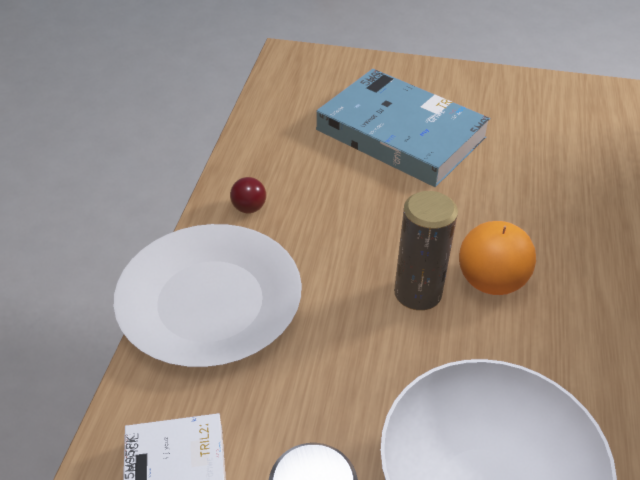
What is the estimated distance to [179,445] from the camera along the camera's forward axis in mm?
663

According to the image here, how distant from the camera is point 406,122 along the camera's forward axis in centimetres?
99.5

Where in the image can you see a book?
[403, 126]

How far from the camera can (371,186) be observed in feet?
3.129

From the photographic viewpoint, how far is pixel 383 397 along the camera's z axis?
0.734m

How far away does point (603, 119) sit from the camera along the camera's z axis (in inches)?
41.60

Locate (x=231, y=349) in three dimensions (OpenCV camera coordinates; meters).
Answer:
(-0.090, 0.111, 0.757)

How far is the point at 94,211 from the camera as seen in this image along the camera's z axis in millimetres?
1801

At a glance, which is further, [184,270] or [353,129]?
[353,129]

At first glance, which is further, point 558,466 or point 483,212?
point 483,212

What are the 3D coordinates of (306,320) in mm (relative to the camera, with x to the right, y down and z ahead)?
(-15, 87, 801)

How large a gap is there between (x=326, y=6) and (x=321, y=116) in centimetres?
162.1

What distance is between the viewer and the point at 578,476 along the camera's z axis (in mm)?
647

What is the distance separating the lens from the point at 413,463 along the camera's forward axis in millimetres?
668

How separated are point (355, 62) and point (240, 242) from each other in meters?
0.432

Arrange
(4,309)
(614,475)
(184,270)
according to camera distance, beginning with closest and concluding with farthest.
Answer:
(614,475), (184,270), (4,309)

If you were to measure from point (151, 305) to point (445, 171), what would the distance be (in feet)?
1.348

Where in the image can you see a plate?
(207, 295)

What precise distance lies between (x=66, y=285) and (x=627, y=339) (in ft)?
4.019
